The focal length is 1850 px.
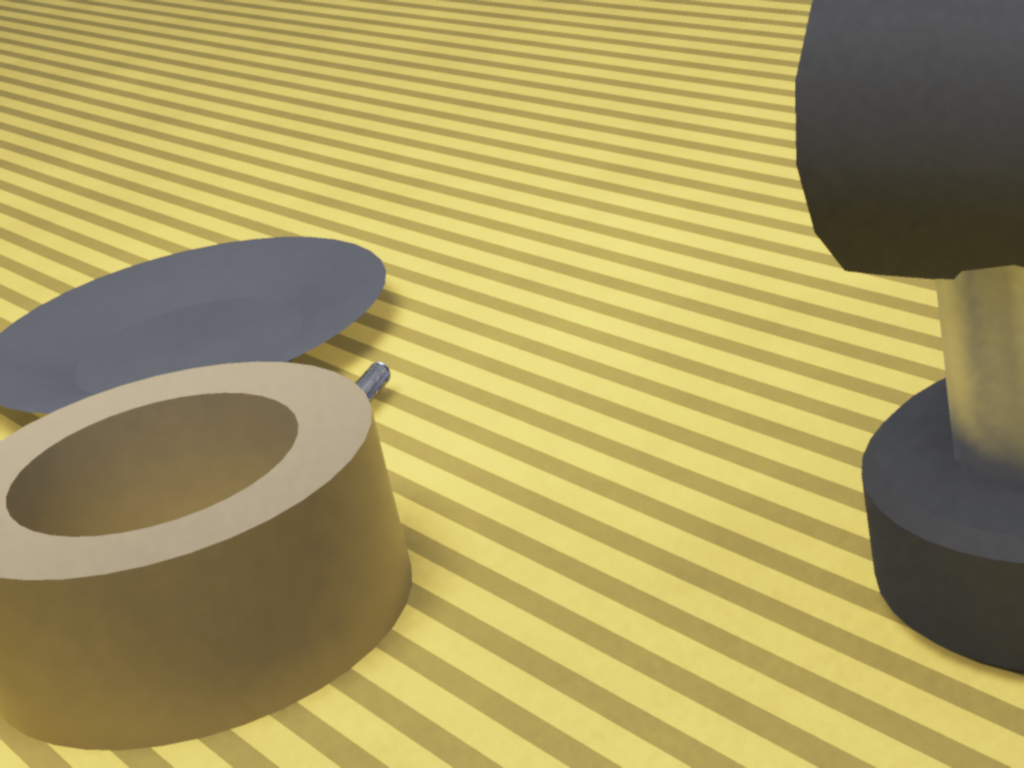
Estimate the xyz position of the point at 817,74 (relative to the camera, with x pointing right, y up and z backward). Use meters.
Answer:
(0.062, 0.063, -0.377)

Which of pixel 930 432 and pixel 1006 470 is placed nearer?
pixel 1006 470

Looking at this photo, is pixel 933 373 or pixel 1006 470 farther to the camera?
pixel 933 373

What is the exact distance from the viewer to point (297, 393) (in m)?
0.492

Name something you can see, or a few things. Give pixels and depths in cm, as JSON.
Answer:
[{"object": "plate", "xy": [186, 317], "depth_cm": 69.2}]

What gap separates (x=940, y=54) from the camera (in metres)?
0.362

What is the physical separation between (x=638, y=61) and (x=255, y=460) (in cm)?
45.9

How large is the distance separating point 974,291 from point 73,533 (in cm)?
25.2

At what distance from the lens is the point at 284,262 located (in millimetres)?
704

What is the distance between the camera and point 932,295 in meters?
0.587

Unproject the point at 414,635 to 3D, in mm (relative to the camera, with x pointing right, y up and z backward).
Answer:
(-24, -63, -462)

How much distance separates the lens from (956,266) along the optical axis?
0.384 m

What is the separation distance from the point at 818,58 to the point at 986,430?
0.089 metres

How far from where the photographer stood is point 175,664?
1.410ft

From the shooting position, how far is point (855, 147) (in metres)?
0.375

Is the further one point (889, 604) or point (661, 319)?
point (661, 319)

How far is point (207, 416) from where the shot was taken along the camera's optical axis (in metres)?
0.507

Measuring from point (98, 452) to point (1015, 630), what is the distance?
249mm
